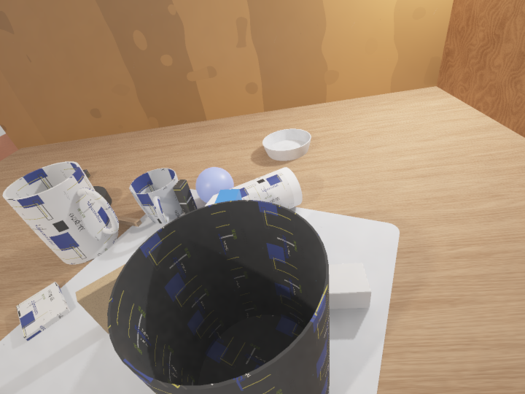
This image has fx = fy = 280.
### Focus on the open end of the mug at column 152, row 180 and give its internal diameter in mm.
76 millimeters.

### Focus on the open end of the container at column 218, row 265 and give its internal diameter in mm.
128 millimeters.

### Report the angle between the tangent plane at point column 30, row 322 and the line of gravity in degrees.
90°.

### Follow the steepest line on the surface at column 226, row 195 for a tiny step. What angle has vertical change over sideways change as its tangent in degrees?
0°.

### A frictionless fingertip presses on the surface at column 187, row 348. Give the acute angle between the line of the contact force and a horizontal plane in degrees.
1°.

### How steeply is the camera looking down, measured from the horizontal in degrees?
36°.

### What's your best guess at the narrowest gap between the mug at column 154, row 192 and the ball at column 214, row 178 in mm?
27 millimeters.

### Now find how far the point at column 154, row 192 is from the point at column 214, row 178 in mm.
97 millimeters.

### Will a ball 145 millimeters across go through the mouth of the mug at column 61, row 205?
No.

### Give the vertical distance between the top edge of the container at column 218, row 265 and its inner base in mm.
161 millimeters.

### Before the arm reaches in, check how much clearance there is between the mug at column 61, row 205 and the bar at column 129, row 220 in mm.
6 millimeters.

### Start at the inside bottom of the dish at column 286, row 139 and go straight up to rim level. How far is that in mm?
24 millimeters.

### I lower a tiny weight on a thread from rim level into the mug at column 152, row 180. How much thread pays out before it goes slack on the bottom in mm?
64 millimeters.

